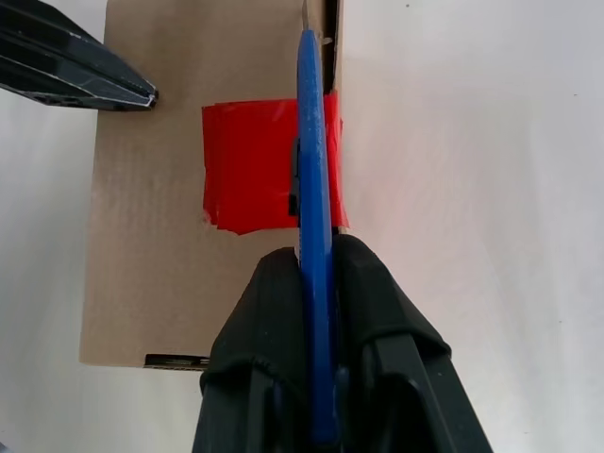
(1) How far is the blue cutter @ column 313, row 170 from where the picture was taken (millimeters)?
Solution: Approximately 84 millimeters
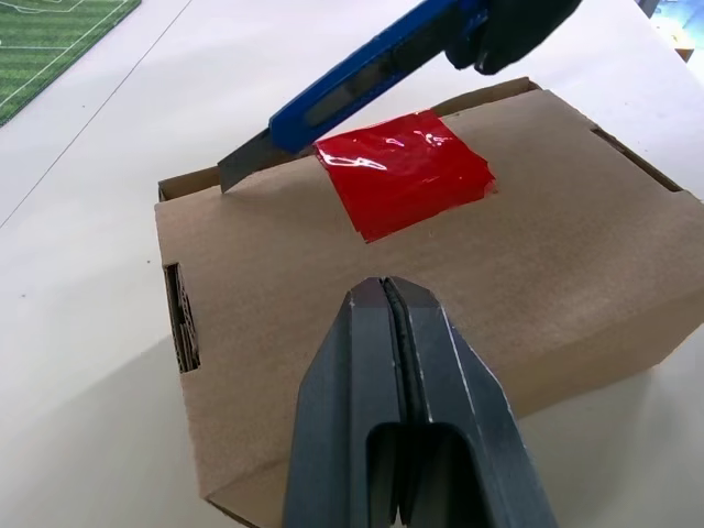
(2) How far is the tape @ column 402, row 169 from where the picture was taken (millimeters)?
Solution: Approximately 143 millimeters
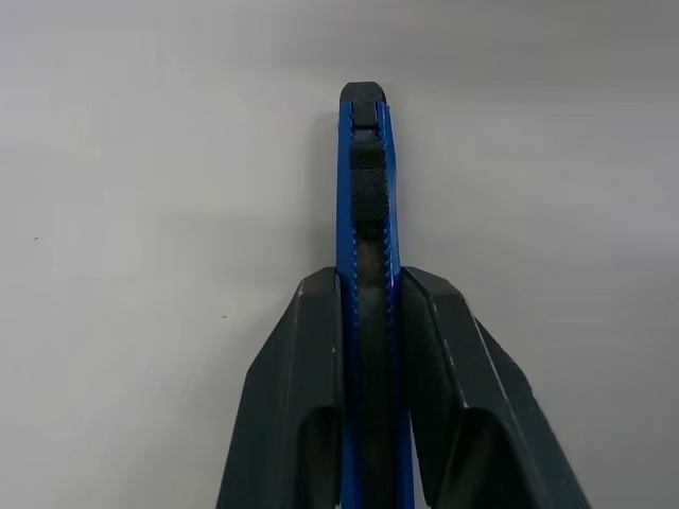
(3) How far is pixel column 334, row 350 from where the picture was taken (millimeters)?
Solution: Approximately 65 millimeters
